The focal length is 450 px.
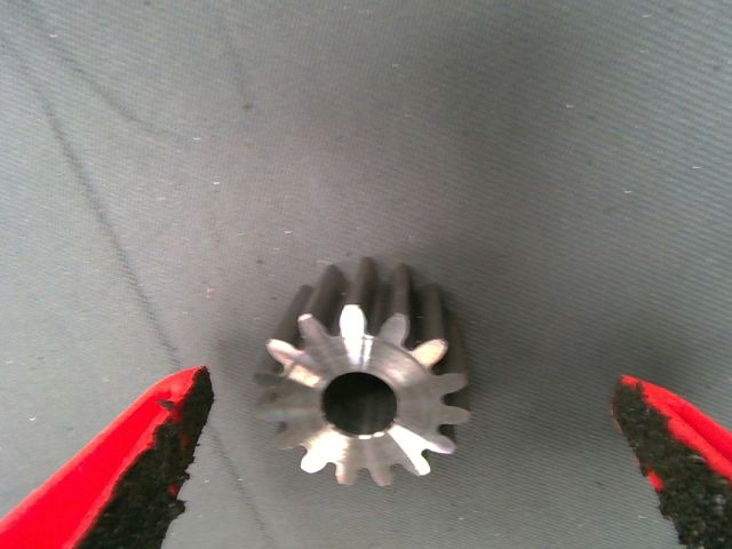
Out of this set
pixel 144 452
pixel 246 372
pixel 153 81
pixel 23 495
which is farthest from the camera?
pixel 23 495

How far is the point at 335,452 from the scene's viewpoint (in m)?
0.09

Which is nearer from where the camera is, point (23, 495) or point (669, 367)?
point (669, 367)

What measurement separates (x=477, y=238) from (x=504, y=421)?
0.170ft

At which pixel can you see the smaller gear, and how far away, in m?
[364,390], 0.088 m

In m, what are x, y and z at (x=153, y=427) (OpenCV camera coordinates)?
(-0.036, 0.024, 0.074)

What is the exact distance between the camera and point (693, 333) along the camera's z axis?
0.10 meters

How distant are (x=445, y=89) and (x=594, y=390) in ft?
0.26

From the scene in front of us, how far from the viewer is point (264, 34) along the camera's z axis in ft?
0.28

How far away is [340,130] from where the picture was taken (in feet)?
0.30

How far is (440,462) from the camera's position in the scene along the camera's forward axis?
0.411 ft

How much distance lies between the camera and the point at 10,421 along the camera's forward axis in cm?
13.3

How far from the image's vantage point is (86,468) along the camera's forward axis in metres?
0.06

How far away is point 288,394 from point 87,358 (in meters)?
0.07

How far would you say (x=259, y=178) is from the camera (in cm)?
9.7

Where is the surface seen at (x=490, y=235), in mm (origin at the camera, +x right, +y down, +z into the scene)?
(25, -10, 97)

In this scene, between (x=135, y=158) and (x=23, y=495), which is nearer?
(x=135, y=158)

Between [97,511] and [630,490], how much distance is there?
0.425 feet
